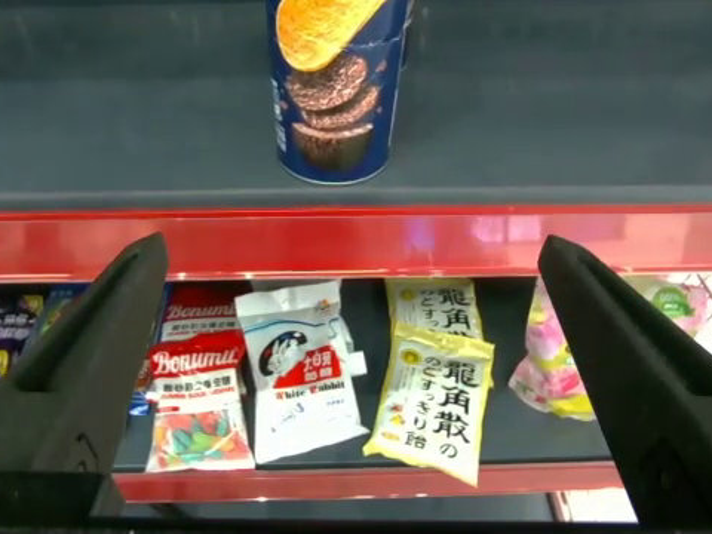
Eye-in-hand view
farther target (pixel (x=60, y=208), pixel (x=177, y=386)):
pixel (x=177, y=386)
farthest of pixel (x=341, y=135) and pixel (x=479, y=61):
pixel (x=479, y=61)
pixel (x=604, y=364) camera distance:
4.1 inches
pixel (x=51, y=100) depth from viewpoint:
12.7 inches
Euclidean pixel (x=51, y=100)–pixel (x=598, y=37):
16.9 inches
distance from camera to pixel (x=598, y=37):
16.7 inches
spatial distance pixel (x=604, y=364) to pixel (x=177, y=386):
22.2 inches
